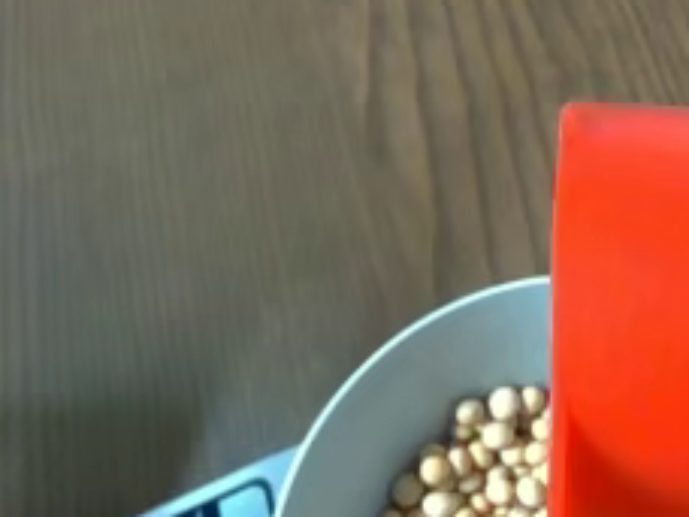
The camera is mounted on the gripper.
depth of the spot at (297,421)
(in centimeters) 31.1 cm
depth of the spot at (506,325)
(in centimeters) 21.3 cm
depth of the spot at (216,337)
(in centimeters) 33.9 cm
